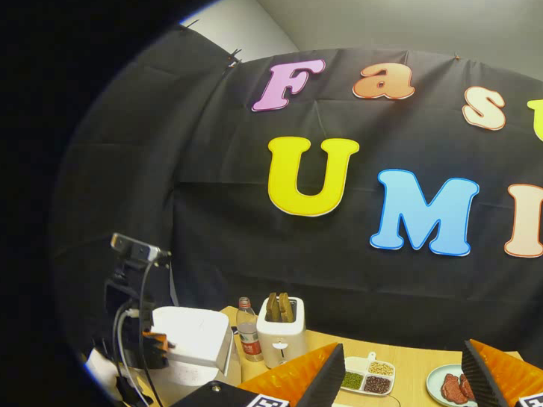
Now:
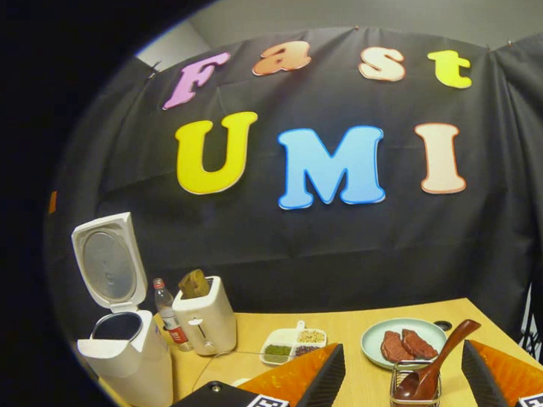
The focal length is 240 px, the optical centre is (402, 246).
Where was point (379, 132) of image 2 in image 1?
[475, 187]
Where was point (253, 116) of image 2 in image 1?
[355, 145]
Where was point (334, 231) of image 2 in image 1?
[416, 275]
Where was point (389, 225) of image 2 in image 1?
[467, 278]
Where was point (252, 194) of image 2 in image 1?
[344, 225]
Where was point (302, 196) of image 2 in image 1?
[394, 239]
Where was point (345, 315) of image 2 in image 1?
[412, 352]
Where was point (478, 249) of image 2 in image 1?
[539, 309]
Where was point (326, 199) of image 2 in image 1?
[416, 246]
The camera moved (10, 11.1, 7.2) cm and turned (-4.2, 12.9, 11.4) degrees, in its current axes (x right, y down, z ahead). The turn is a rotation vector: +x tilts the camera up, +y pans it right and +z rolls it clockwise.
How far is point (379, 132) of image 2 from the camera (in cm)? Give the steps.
Match in image 1: (475, 187)
Lens distortion: too large to triangulate
Depth by eye: about 71.8 cm
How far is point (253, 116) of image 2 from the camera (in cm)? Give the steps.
Match in image 1: (355, 145)
Lens distortion: too large to triangulate
Depth by eye: about 56.9 cm
